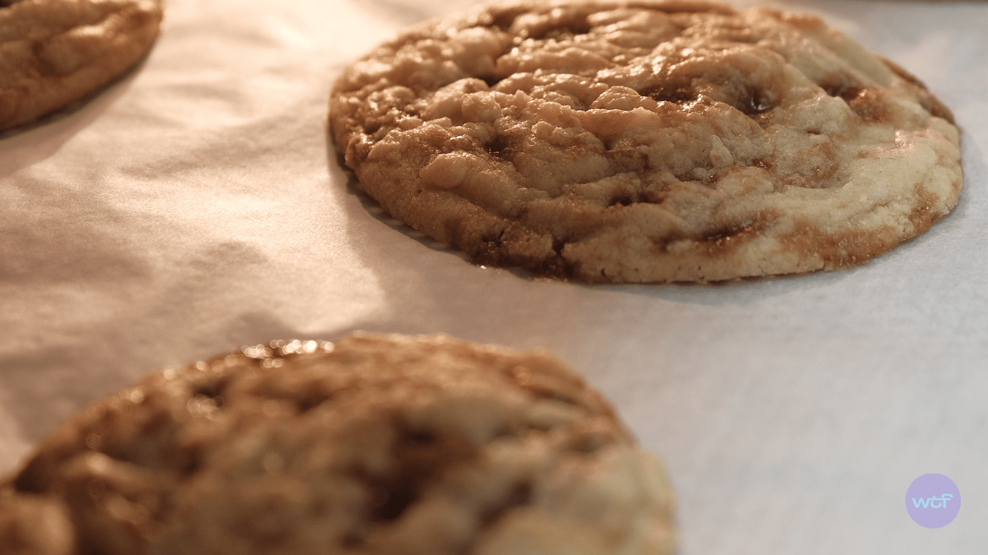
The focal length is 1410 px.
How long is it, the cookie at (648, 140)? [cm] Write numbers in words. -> nine centimetres
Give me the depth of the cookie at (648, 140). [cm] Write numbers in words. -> nineteen centimetres
